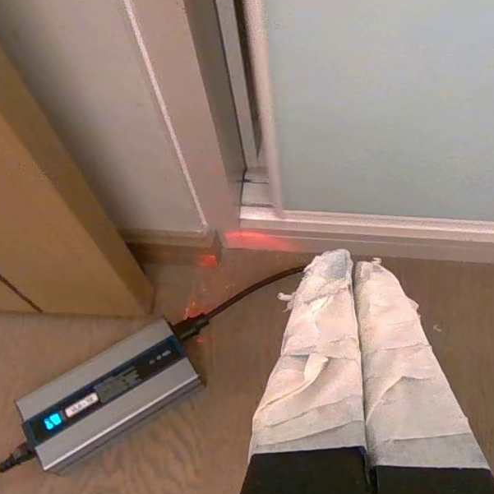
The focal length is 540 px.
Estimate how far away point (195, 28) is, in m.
0.475
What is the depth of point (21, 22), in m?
0.446
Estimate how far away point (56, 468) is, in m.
0.643
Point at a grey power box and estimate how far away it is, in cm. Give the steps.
Pixel: (88, 407)
Edges: (28, 442), (184, 352)
Size in the image = √((184 - 28)² + (442 - 352)²) = 180 px
Real size ≈ 21.2 cm
Depth = focal length · real size / size in the image = 540 · 21.2 / 180 = 63.6 cm
